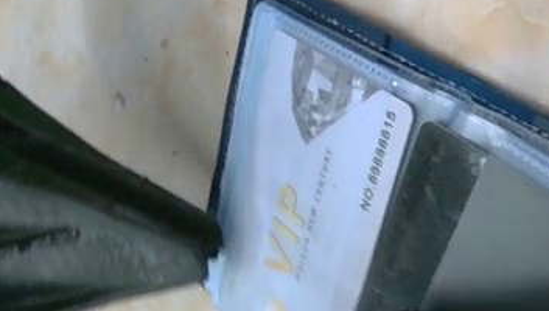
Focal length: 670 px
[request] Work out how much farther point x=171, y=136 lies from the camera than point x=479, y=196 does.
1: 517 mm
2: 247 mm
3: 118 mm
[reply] 3
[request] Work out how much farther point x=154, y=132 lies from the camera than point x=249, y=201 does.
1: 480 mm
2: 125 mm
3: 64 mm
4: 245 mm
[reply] 3
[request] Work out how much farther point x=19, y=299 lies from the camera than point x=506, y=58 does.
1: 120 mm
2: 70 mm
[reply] 2
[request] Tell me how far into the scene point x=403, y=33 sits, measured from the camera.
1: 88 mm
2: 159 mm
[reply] 2
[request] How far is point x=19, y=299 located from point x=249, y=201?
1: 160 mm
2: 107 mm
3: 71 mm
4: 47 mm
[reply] 3
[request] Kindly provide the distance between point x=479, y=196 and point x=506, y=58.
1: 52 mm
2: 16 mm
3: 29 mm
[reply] 3
